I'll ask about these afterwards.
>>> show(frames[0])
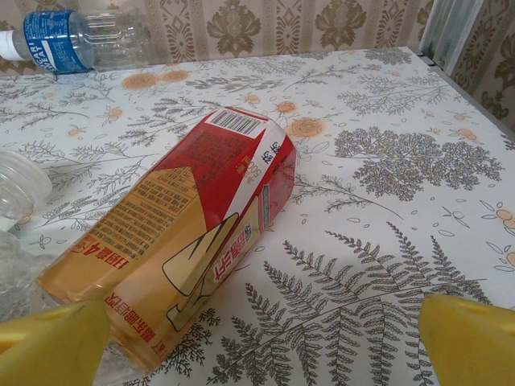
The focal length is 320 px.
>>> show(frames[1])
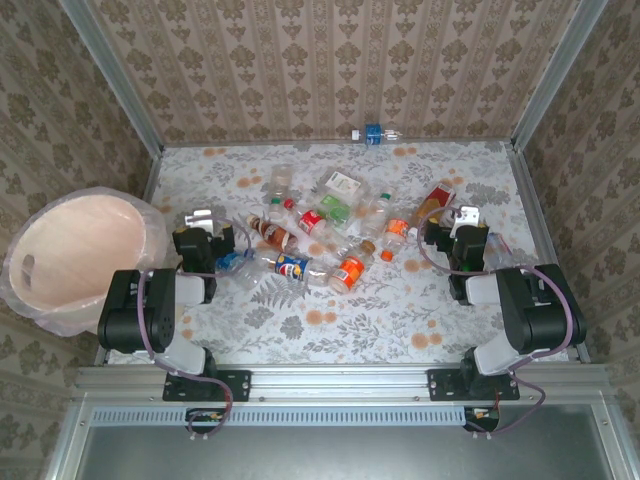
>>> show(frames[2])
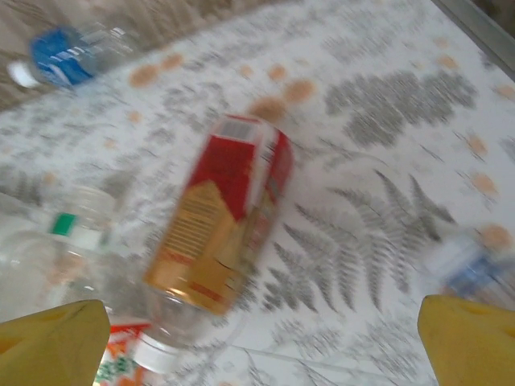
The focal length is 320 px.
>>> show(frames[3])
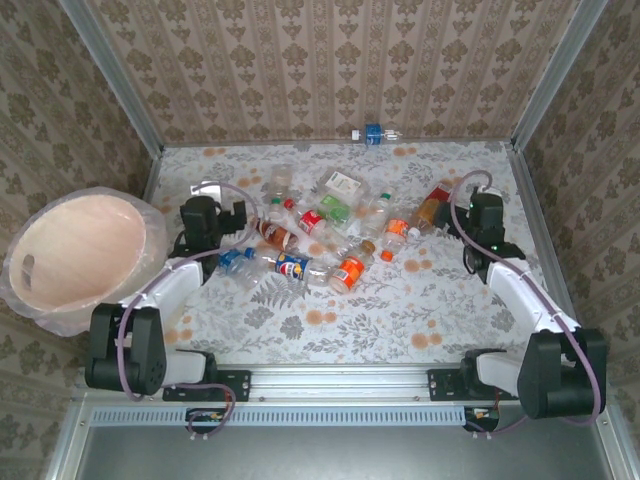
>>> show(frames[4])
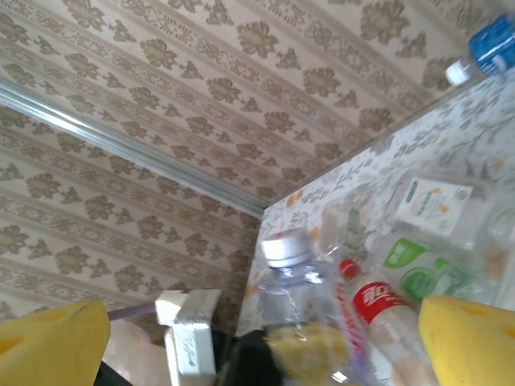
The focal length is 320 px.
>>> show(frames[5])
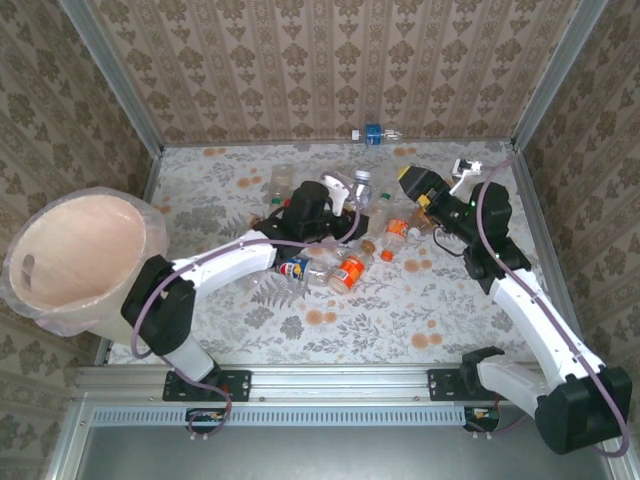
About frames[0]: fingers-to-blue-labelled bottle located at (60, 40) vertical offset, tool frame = up by 7.9 cm
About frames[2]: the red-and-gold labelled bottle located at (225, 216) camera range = 20.6 cm
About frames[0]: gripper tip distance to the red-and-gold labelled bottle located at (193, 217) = 6.1 cm
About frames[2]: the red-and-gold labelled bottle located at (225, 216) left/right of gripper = left
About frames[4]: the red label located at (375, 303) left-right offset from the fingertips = right by 14.0 cm
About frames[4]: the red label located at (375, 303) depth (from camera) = 37.8 cm
